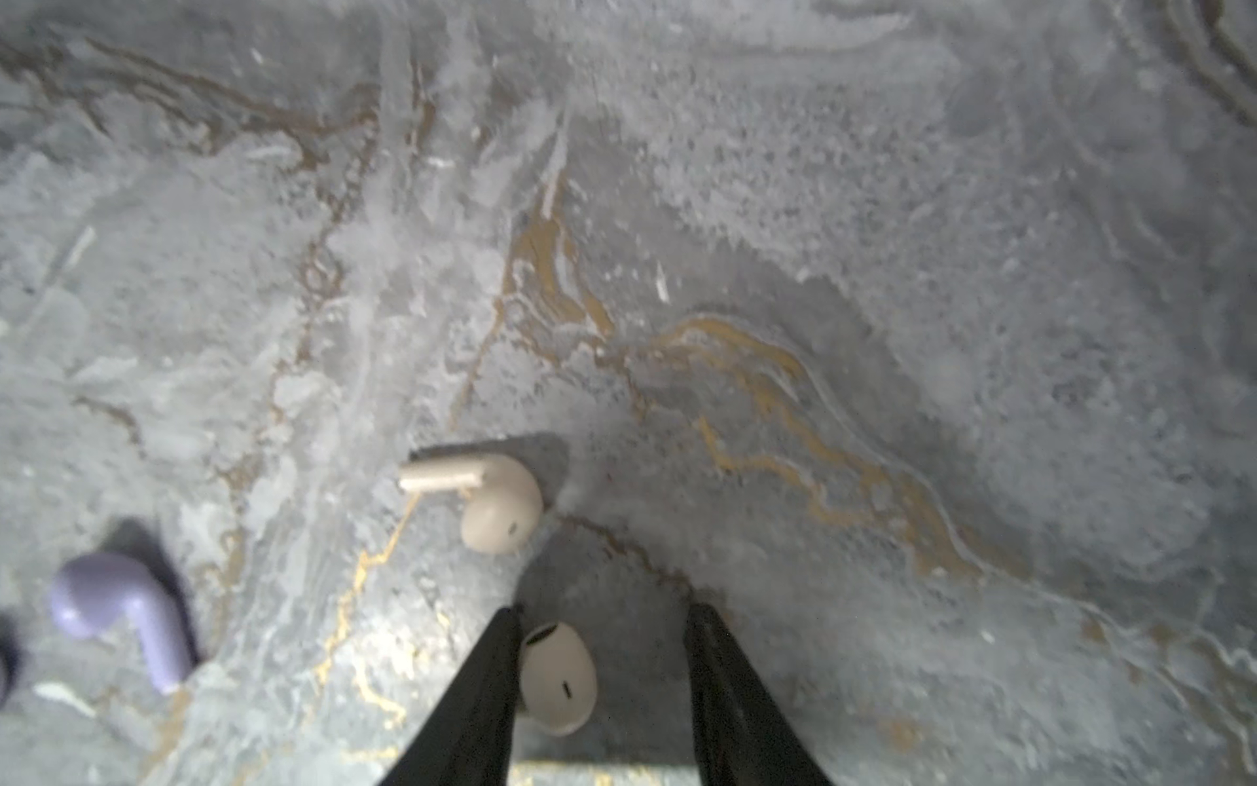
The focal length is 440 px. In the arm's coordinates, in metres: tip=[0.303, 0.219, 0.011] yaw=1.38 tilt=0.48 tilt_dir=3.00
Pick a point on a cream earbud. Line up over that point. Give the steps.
Cream earbud: at (499, 503)
Where the gripper would land: (601, 624)
Gap right in the picture ≈ -0.020 m
Gap up in the picture ≈ 0.028 m
Picture right, in the arm's axes = (cos(yaw), sin(yaw)) = (cos(1.38), sin(1.38)) = (0.190, 0.982)
Picture up, in the arm's axes = (-sin(yaw), cos(yaw)) = (-0.982, 0.190)
Move = gap right × picture right + gap up × picture up = -0.020 × (0.190, 0.982) + 0.028 × (-0.982, 0.190) = (-0.031, -0.014) m
New position = tip + move = (0.303, 0.219) + (-0.031, -0.014) = (0.272, 0.205) m
Distance to move = √((-0.031)² + (-0.014)²) = 0.034 m
Lined up before moving (within 0.02 m)? 0.034 ≥ 0.02, so no
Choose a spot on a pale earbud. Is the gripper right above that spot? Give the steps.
Pale earbud: at (558, 680)
Where the gripper would land: (601, 624)
Gap right in the picture ≈ -0.008 m
Gap up in the picture ≈ -0.005 m
Picture right, in the arm's axes = (cos(yaw), sin(yaw)) = (cos(1.38), sin(1.38)) = (0.190, 0.982)
Picture up, in the arm's axes = (-sin(yaw), cos(yaw)) = (-0.982, 0.190)
Move = gap right × picture right + gap up × picture up = -0.008 × (0.190, 0.982) + (-0.005) × (-0.982, 0.190) = (0.003, -0.009) m
New position = tip + move = (0.303, 0.219) + (0.003, -0.009) = (0.306, 0.210) m
Distance to move = √(0.003² + (-0.009)²) = 0.009 m
Lined up (within 0.02 m)? 0.009 < 0.02, so yes
